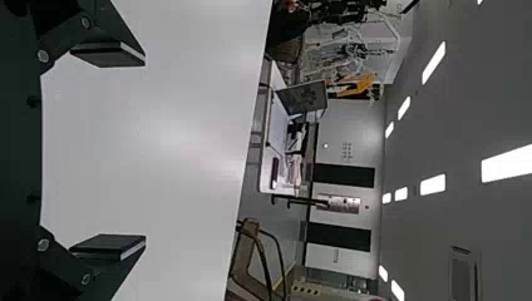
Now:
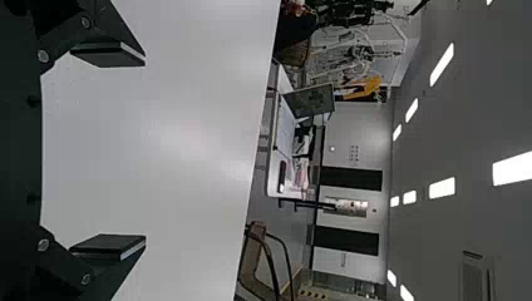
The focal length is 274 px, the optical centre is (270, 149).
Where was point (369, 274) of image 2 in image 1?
[361, 269]
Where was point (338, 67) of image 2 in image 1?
[331, 64]
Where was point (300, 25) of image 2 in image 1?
[293, 22]
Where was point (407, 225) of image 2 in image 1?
[398, 221]
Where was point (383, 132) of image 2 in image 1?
[375, 129]
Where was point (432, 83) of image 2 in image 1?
[424, 81]
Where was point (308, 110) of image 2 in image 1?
[300, 107]
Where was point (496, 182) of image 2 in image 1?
[484, 179]
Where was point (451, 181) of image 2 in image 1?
[441, 178]
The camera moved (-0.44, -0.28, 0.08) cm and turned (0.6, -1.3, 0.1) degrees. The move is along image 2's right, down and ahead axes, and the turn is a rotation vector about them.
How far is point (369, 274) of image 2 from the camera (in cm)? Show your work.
In image 1: (361, 269)
Lens distortion: small
With the camera's turn undone = (361, 269) rotated by (-0.6, 1.3, -0.1) degrees = (369, 273)
Parallax in y = 273 − 274 = -1 px, too small to triangulate
Depth by eye ≈ 918.2 cm
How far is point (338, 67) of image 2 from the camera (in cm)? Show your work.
In image 1: (331, 64)
Lens distortion: small
With the camera's turn undone = (331, 64) rotated by (-0.6, 1.3, -0.1) degrees = (337, 67)
Parallax in x = 337 − 338 = -1 px, too small to triangulate
Depth by eye ≈ 481.1 cm
